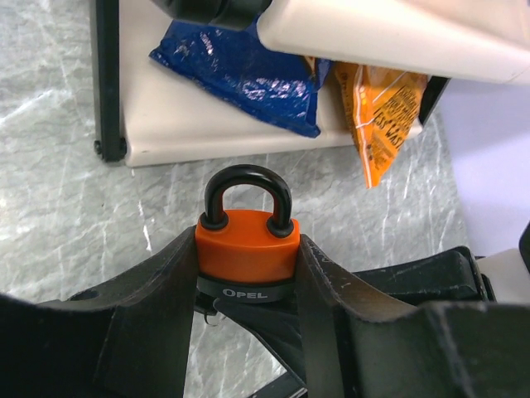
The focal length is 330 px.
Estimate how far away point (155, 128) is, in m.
0.27
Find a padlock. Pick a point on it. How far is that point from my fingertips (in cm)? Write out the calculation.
Where the fingertips would meet: pixel (250, 239), depth ≈ 14.9 cm
Padlock: pixel (247, 248), depth ≈ 12.6 cm
Ahead = object depth − fingertip depth = 12.6 − 14.9 = -2.3 cm
Right of the fingertips ≈ -0.1 cm
Down from the fingertips ≈ 0.1 cm
Total distance = √(ahead² + right² + down²) = √((-2.3)² + (-0.1)² + 0.1²) = 2.3 cm
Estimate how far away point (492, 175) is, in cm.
61.7
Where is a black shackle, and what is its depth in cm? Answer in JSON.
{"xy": [242, 174], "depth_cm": 11.6}
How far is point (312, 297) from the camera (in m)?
0.10
